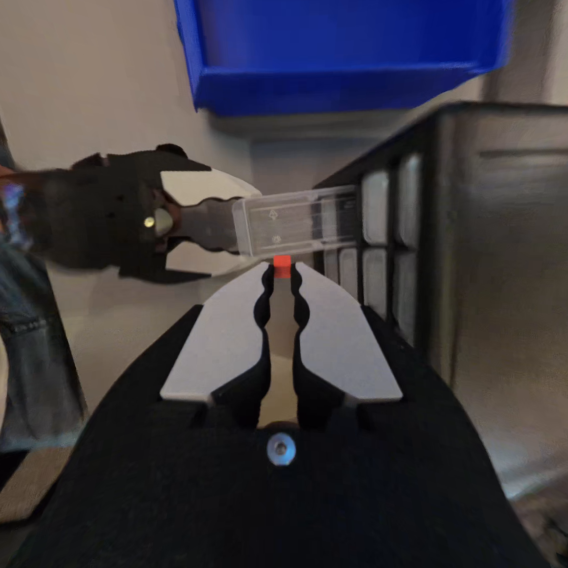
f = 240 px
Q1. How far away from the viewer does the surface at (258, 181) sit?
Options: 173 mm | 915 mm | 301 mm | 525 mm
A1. 301 mm

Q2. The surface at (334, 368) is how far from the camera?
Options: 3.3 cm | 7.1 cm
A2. 7.1 cm

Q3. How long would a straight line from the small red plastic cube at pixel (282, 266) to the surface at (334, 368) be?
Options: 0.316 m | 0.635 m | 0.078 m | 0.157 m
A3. 0.078 m

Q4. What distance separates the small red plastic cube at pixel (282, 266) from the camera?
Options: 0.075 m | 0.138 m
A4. 0.138 m

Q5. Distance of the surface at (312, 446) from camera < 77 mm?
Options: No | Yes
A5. Yes

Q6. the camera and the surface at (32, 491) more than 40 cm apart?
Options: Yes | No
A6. Yes

